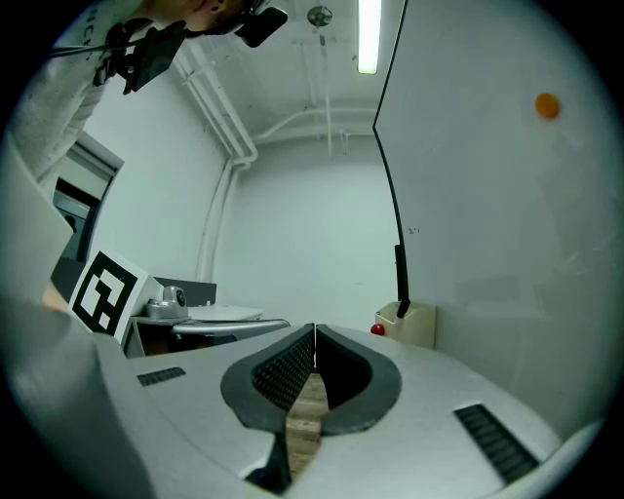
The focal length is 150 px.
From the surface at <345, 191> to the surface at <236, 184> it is 163 cm.
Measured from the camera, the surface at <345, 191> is 178 cm away.
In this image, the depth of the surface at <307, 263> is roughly 169 cm.
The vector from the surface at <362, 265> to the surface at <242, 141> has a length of 231 cm.
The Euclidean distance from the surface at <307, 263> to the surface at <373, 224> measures 91 cm.
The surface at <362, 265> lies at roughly 160 cm from the camera.
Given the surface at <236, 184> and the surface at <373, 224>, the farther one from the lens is the surface at <236, 184>.
